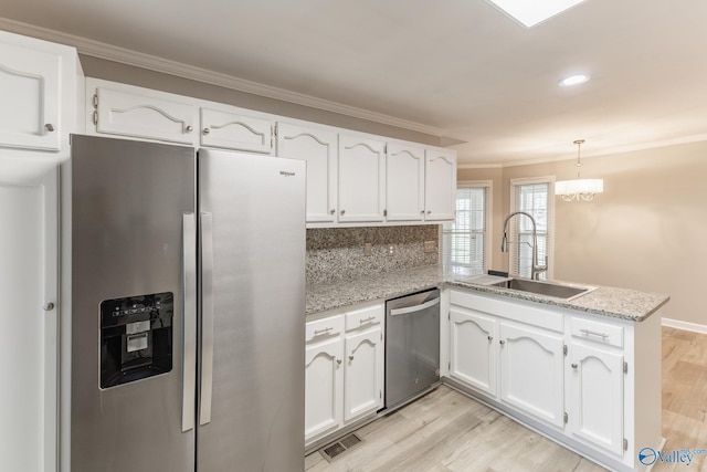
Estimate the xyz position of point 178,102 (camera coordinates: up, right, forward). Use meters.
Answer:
(0.72, -0.95, 1.78)

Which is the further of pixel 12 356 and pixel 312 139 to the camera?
pixel 312 139

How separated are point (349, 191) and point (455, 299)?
122cm

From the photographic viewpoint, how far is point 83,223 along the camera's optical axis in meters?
1.11

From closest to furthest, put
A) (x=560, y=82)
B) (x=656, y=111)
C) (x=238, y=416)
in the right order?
(x=238, y=416) < (x=560, y=82) < (x=656, y=111)

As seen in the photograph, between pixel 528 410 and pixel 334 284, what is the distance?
5.26 ft

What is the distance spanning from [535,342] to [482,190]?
430cm

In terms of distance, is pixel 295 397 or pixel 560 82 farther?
pixel 560 82

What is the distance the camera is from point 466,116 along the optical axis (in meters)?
3.04

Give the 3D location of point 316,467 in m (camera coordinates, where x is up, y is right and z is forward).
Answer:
(-1.33, -0.21, 1.90)

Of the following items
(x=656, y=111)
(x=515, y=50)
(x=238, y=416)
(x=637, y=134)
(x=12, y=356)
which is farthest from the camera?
(x=637, y=134)

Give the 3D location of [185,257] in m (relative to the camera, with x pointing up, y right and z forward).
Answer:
(-0.08, -0.65, 1.27)

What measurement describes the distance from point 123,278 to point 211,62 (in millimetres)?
1419

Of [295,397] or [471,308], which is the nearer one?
[295,397]

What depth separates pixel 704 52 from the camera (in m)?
1.85

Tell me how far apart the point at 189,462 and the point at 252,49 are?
2.00 meters

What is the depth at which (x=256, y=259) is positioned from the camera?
57.7 inches

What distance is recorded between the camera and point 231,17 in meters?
1.52

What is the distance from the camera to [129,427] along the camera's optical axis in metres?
1.20

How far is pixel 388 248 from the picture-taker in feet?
10.5

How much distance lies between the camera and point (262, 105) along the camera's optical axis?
237cm

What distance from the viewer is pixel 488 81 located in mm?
2238

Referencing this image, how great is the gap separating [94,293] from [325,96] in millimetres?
1979
